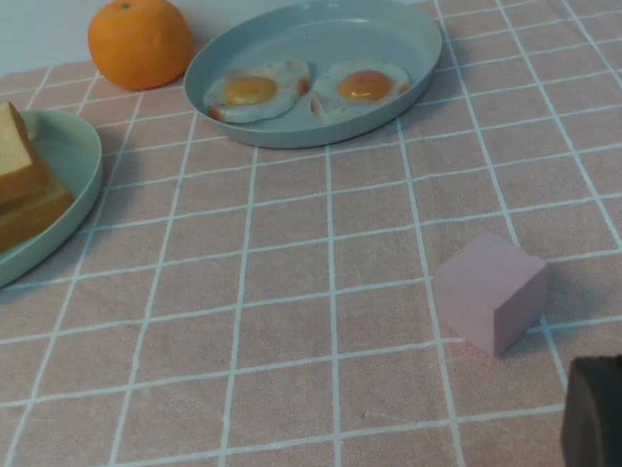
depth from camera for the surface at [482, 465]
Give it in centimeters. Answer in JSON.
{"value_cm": 23.0}
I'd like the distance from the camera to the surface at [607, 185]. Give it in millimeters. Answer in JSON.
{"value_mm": 329}
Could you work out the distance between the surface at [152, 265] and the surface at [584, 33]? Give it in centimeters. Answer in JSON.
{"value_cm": 34.1}
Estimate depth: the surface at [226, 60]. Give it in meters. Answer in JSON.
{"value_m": 0.502}
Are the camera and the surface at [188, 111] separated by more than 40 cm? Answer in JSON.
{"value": true}
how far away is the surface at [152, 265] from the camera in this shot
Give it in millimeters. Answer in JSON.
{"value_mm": 357}
